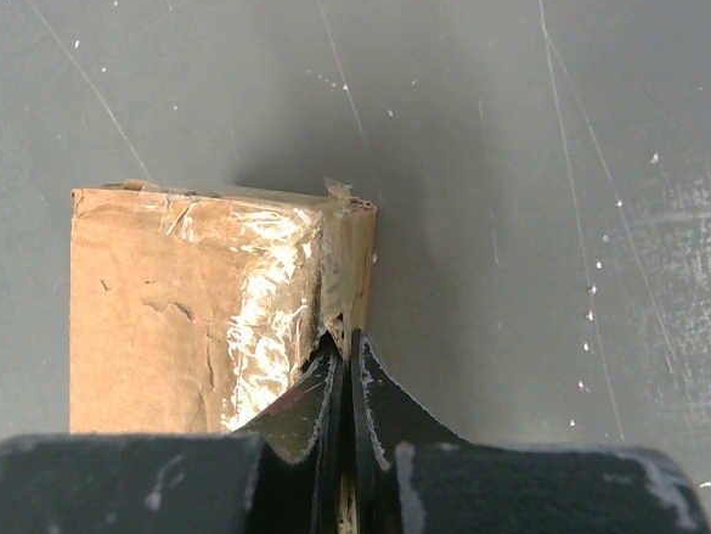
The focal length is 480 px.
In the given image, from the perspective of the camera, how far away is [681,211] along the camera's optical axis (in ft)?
0.472

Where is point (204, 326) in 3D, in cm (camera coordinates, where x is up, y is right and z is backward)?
(-1.5, -3.9, -12.4)

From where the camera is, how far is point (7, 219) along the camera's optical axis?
26.7 cm

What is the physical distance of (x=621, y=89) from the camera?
0.146 metres

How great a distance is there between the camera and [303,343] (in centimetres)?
11.9

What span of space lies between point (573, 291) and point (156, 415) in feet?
0.442

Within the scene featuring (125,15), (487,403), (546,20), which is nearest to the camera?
(546,20)

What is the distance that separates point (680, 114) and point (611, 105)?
0.019 metres

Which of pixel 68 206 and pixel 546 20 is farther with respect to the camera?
pixel 68 206

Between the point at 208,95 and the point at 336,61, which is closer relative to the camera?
the point at 336,61

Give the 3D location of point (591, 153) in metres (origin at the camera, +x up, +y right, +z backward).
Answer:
(0.036, 0.076, -0.152)

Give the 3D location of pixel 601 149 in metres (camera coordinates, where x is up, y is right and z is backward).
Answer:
(0.037, 0.078, -0.150)

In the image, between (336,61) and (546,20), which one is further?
(336,61)

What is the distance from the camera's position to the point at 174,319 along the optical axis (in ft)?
0.411

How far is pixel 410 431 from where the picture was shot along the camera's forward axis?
77 mm

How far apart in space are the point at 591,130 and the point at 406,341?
97 millimetres

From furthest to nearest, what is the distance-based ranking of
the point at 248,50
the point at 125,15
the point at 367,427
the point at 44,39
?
the point at 44,39, the point at 125,15, the point at 248,50, the point at 367,427

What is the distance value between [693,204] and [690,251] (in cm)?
1.4

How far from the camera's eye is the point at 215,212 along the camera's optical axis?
12.2 cm

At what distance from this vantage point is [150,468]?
32 millimetres

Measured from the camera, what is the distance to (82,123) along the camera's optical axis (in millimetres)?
236

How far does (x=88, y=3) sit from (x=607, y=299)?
0.257 metres

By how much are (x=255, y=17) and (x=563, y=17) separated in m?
0.115
